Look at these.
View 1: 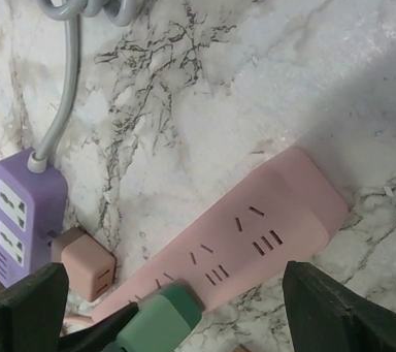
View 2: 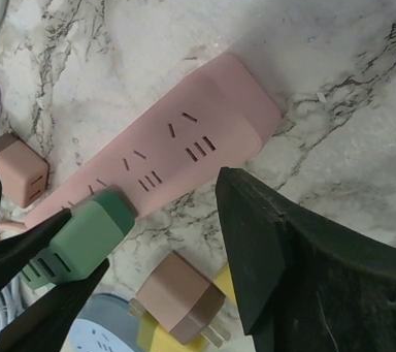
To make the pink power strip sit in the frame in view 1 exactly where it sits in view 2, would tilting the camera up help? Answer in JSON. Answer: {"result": "no"}
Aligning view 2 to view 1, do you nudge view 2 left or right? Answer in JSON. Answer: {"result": "right"}
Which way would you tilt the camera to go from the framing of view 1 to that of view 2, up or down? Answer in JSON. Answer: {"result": "down"}
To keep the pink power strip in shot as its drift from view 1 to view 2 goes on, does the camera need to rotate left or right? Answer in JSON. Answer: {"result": "left"}
